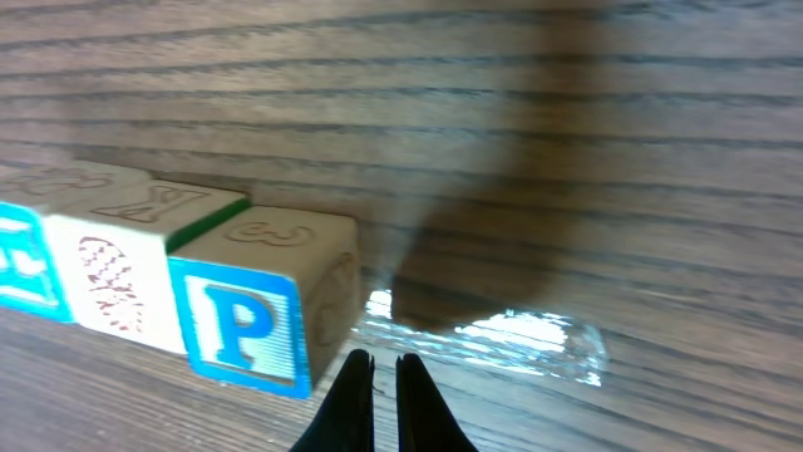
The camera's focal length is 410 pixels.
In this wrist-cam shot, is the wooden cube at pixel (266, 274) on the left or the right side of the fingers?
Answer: Left.
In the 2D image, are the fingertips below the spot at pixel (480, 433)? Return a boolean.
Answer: False.
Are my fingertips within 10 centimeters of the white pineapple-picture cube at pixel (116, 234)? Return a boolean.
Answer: True
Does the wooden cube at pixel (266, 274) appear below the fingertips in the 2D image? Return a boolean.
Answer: False.
